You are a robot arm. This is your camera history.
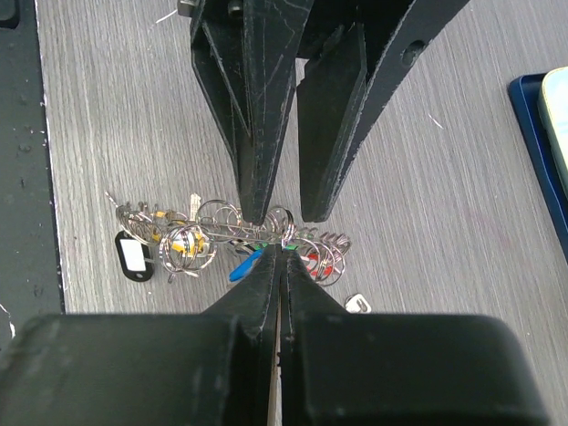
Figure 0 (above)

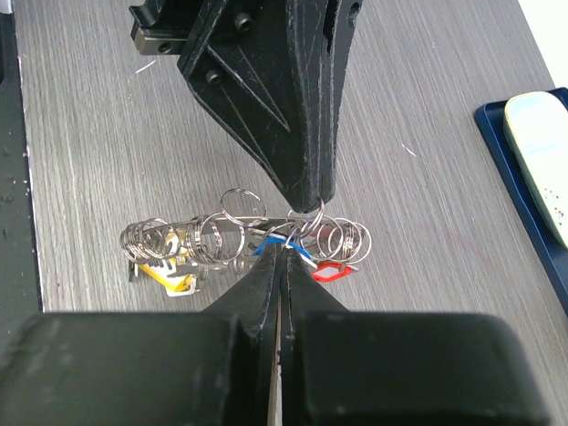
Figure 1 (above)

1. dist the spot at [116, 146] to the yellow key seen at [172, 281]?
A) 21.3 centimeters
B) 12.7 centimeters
B
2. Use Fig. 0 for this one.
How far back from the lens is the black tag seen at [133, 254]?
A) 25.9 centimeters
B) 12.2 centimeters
A
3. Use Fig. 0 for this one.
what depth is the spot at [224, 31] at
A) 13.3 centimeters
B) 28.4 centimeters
A
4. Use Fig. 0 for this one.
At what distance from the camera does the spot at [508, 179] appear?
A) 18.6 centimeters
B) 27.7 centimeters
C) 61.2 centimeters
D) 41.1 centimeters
D
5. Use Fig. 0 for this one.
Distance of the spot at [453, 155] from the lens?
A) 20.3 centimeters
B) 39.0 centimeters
B
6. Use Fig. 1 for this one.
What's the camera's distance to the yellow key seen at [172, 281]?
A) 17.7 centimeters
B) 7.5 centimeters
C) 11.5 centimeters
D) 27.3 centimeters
D
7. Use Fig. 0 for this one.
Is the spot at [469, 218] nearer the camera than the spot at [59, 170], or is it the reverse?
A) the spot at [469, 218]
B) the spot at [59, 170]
B
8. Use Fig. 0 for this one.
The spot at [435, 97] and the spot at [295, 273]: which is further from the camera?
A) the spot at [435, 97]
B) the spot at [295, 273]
A
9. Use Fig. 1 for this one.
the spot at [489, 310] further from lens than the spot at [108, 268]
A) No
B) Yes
B
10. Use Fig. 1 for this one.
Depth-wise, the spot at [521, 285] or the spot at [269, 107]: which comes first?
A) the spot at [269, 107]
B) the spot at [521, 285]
A
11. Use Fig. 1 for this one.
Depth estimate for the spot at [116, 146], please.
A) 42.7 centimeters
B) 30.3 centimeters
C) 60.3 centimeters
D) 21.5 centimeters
B
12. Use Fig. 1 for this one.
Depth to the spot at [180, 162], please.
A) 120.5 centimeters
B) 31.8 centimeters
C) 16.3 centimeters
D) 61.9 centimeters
B
